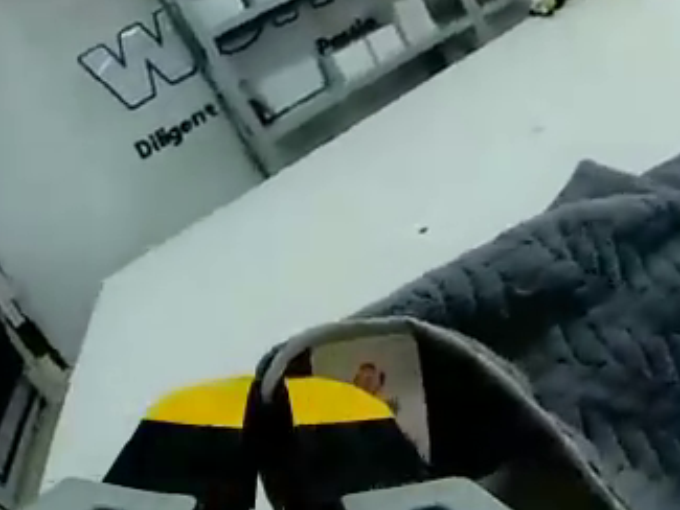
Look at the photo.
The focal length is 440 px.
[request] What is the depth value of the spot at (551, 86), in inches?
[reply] 24 in
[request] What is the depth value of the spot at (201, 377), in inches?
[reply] 17 in
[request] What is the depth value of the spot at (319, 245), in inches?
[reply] 22 in
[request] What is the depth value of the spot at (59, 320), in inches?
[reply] 89 in
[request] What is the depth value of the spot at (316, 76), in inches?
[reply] 93 in
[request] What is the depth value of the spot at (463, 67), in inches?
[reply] 40 in
